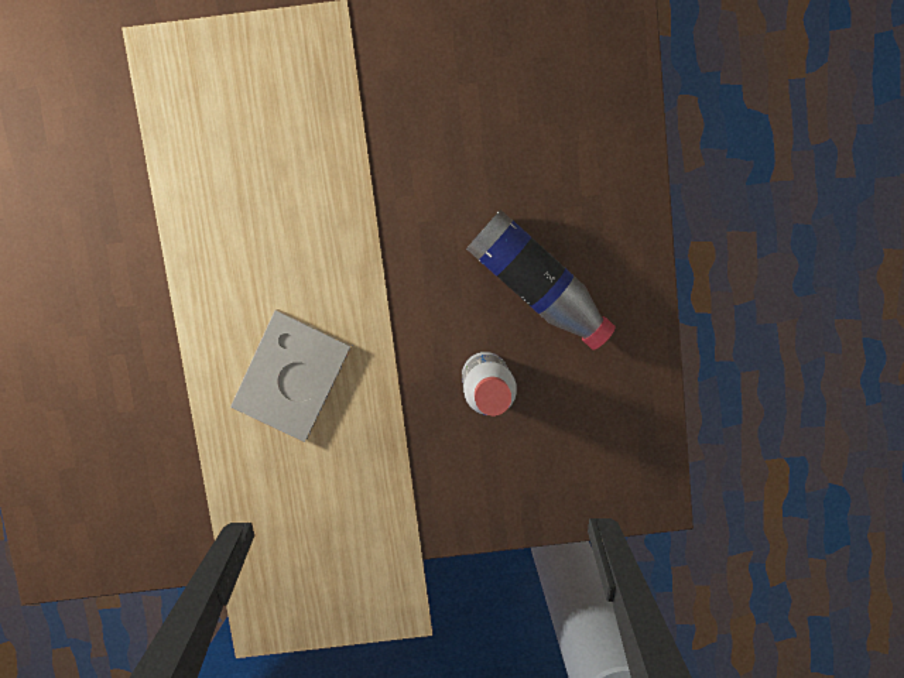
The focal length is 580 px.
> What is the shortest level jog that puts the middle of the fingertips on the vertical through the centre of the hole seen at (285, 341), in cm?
15
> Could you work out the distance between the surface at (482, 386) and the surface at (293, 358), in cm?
20
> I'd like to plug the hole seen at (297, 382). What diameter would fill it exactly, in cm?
4
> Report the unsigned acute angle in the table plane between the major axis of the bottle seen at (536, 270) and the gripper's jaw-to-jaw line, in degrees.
42
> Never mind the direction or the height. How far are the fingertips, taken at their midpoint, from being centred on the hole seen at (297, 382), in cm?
14
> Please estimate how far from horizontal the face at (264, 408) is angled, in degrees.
0
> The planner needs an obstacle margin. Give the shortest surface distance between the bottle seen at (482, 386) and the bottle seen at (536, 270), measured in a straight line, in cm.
6
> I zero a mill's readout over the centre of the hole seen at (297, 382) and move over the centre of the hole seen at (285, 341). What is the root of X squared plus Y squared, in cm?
4
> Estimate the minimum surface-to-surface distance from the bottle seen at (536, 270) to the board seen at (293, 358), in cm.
14
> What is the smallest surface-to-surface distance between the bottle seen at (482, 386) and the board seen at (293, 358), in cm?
11
